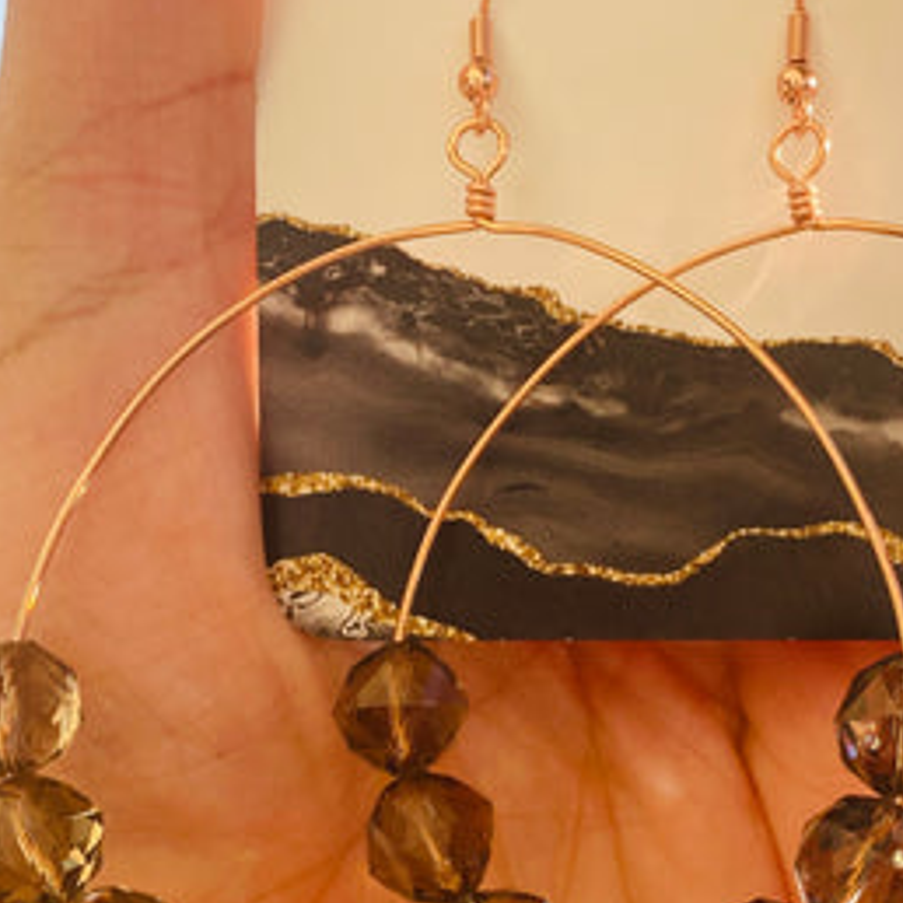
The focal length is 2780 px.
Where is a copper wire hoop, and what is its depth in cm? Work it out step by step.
Location: (498, 421)
Opposite edges: (120, 407), (799, 393)
Apparent size = √((799 − 120)² + (407 − 393)²) = 679 px
Actual size ≈ 5.3 cm
Distance from the camera = focal length × actual size / apparent size = 2780 × 5.3 / 679 = 21.7 cm
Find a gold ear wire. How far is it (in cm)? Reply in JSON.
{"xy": [799, 99], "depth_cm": 22.2}
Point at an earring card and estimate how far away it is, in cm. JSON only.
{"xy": [663, 75], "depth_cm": 22.5}
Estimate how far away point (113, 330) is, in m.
0.222
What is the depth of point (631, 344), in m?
0.224
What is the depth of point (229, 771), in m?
0.218
